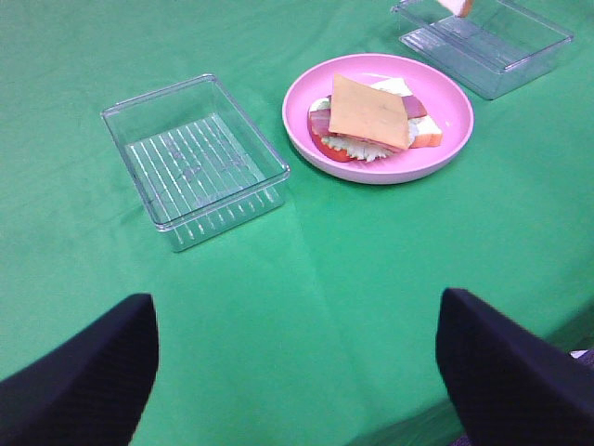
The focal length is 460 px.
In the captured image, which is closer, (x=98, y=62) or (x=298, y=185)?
(x=298, y=185)

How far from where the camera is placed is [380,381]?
350 millimetres

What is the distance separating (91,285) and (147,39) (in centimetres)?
41.6

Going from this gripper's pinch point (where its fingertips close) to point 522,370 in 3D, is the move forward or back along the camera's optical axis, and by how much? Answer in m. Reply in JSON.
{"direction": "back", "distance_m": 0.039}

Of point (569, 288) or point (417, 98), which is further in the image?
point (417, 98)

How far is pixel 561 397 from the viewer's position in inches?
2.79

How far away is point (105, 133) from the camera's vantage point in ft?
1.791

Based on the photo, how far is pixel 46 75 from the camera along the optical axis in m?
0.627

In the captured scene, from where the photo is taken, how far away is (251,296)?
0.399 meters

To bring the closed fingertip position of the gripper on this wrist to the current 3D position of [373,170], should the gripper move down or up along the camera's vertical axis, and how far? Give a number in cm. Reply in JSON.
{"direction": "up", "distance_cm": 6.6}

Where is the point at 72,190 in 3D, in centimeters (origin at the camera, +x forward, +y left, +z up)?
(48.7, 23.5, 1.2)

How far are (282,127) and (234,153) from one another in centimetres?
7.0

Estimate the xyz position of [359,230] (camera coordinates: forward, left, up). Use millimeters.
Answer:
(442, -62, -27)

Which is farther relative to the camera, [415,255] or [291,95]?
[291,95]

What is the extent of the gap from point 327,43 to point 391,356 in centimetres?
46.1

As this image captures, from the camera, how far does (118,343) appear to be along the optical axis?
9.6cm

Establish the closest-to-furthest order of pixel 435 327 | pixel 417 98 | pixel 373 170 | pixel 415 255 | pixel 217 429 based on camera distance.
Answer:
pixel 217 429, pixel 435 327, pixel 415 255, pixel 373 170, pixel 417 98

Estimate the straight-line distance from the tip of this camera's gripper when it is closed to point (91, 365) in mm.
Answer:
52

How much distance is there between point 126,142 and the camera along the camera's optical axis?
529mm

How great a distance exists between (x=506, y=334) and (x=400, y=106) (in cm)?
43.9

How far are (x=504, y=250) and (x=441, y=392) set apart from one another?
0.495 ft

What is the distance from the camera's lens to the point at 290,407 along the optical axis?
340mm

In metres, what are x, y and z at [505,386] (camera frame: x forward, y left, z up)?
(0.088, -0.040, -0.035)

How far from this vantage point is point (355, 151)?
1.586ft

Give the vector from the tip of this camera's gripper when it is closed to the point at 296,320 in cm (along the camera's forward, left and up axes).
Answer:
(26.3, -0.1, -6.6)

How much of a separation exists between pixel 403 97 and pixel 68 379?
19.57 inches

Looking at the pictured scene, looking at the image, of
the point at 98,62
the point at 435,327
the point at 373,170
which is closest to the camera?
the point at 435,327
